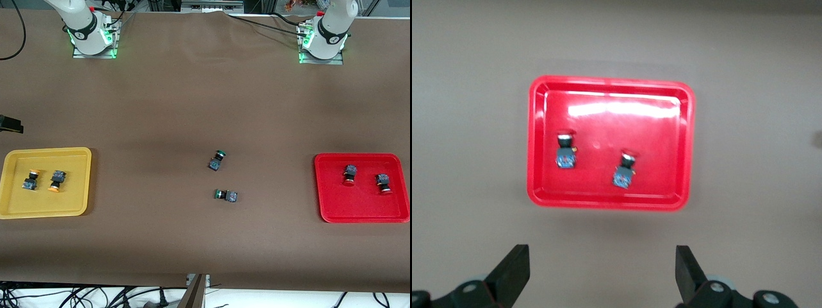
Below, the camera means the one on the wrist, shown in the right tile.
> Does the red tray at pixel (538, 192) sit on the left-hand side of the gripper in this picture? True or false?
True.
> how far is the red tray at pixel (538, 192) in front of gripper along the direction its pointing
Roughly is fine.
Approx. 35 cm.
